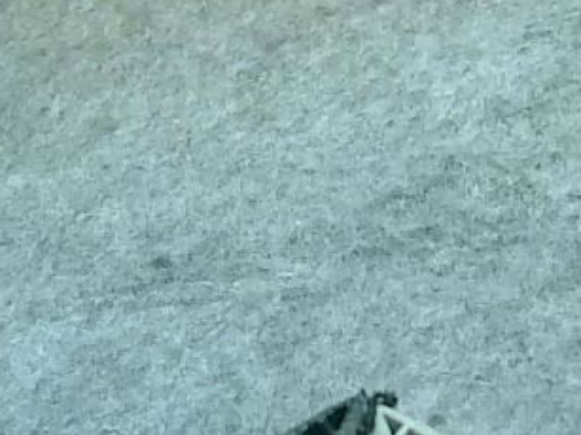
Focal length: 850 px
Please give distance of the surface at x=260, y=27 from the surface at x=12, y=224. 100 millimetres
Please give distance of the surface at x=70, y=352 from the surface at x=165, y=330. 31 millimetres
Please give distance of the surface at x=218, y=278 from the surface at x=368, y=21. 91 millimetres
Looking at this photo, is the surface at x=260, y=27 farther from the camera than the surface at x=218, y=278? yes
which of the surface at x=12, y=224 and the surface at x=288, y=188 does the camera see from farther away the surface at x=12, y=224
